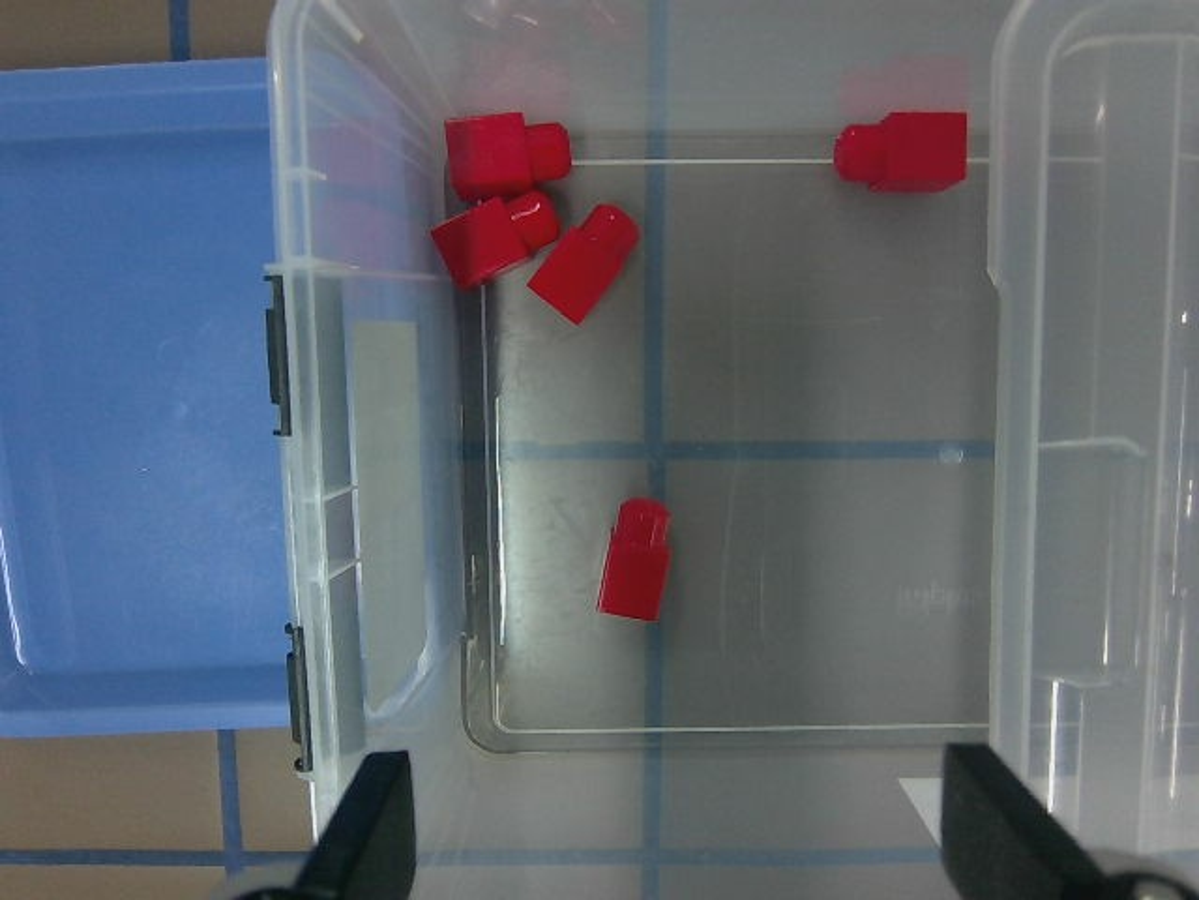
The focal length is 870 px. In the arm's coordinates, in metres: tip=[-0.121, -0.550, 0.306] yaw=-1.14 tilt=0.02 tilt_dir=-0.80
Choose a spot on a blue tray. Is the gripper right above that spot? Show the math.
Blue tray: pixel (143, 585)
Spot straight below the gripper: (622, 501)
Gap right in the picture ~ -0.260 m
Gap up in the picture ~ -0.040 m
Picture right, in the arm's axes = (cos(yaw), sin(yaw)) = (cos(-1.14), sin(-1.14)) = (0.418, -0.909)
Picture up, in the arm's axes = (-sin(yaw), cos(yaw)) = (0.909, 0.418)
Move = gap right * picture right + gap up * picture up = -0.260 * (0.418, -0.909) + (-0.040) * (0.909, 0.418) = (-0.145, 0.220) m
New position = tip + move = (-0.121, -0.550) + (-0.145, 0.220) = (-0.266, -0.330) m
Length of the move = sqrt((-0.145)**2 + 0.220**2) = 0.263 m
Lined up (within 0.02 m)? 0.263 >= 0.02, so no
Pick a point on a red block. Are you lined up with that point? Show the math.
Red block: pixel (913, 150)
Spot straight below the gripper: (622, 501)
Gap right in the picture ~ 0.140 m
Gap up in the picture ~ 0.169 m
Picture right, in the arm's axes = (cos(yaw), sin(yaw)) = (cos(-1.14), sin(-1.14)) = (0.418, -0.909)
Picture up, in the arm's axes = (-sin(yaw), cos(yaw)) = (0.909, 0.418)
Move = gap right * picture right + gap up * picture up = 0.140 * (0.418, -0.909) + 0.169 * (0.909, 0.418) = (0.212, -0.057) m
New position = tip + move = (-0.121, -0.550) + (0.212, -0.057) = (0.091, -0.607) m
Length of the move = sqrt(0.212**2 + (-0.057)**2) = 0.220 m
Lined up (within 0.02 m)? 0.220 >= 0.02, so no
